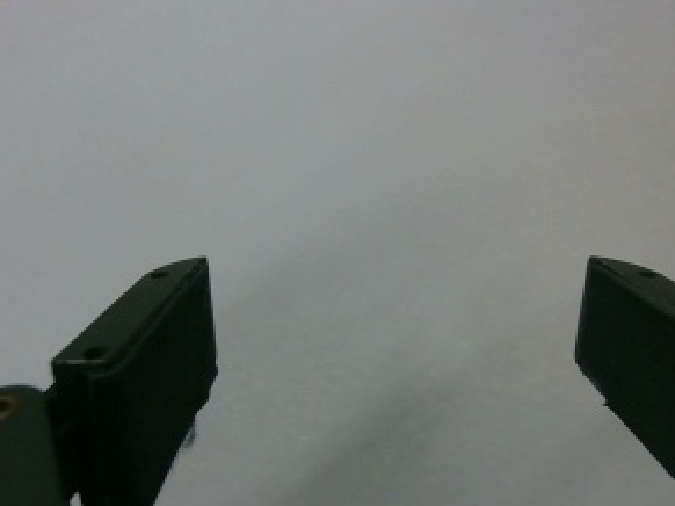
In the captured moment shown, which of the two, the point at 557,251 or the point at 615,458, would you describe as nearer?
the point at 615,458

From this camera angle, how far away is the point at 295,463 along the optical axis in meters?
0.141

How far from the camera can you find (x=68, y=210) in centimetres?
20.8

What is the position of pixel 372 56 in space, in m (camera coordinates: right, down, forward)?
(0.017, -0.092, 0.235)

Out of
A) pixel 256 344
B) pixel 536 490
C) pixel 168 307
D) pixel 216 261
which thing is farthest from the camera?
pixel 216 261

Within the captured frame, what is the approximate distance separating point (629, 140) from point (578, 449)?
0.119m

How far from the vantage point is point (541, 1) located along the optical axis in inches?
9.49

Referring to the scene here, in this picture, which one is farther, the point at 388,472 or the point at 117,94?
the point at 117,94

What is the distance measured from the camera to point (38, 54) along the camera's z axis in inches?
10.91

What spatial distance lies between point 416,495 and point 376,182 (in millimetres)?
109

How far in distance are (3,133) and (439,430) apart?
238 mm

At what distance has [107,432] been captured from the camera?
66 mm

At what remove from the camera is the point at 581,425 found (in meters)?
0.134

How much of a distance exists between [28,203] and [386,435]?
0.575 ft

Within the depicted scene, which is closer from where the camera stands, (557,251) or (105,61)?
(557,251)

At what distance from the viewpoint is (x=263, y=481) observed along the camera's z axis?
5.49 inches

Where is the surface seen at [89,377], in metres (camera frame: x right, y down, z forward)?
(-0.031, 0.016, 0.065)

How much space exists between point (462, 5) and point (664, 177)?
0.133 metres

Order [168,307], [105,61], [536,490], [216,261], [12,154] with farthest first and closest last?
[105,61]
[12,154]
[216,261]
[536,490]
[168,307]

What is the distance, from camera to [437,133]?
0.661 ft

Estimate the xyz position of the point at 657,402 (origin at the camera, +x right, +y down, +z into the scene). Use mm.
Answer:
(50, 23, 76)

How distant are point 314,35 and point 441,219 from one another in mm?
130

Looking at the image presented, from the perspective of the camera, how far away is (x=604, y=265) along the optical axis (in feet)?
0.290
